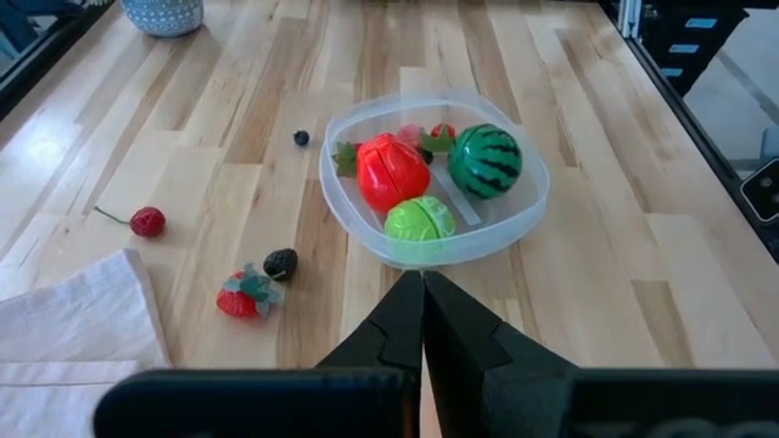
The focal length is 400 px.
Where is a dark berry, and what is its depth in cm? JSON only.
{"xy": [280, 262], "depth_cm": 29.4}
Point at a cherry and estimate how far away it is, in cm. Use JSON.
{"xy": [147, 220], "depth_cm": 31.3}
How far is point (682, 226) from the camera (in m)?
0.351
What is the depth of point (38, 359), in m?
0.254
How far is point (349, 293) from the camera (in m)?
0.298
